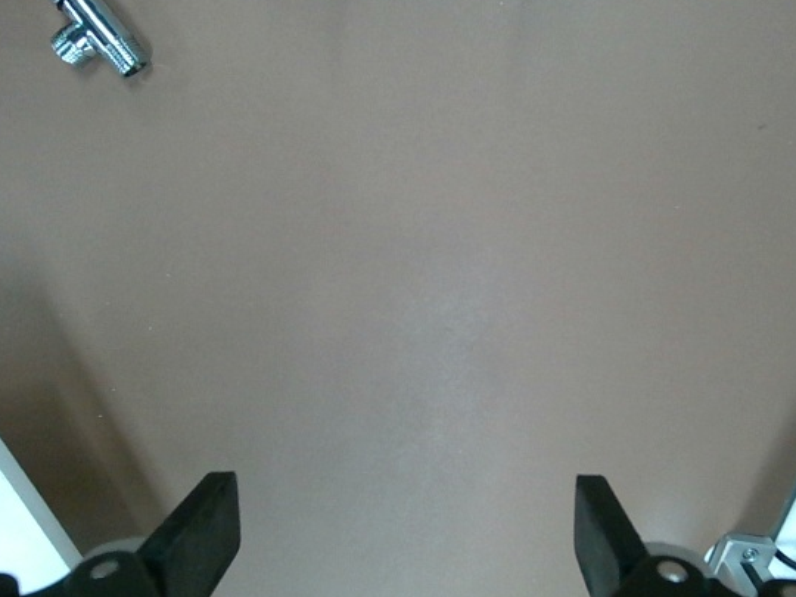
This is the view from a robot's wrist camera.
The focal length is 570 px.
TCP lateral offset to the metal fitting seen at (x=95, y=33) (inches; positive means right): -7
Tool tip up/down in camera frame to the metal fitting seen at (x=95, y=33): up
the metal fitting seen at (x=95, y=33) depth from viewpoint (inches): 12
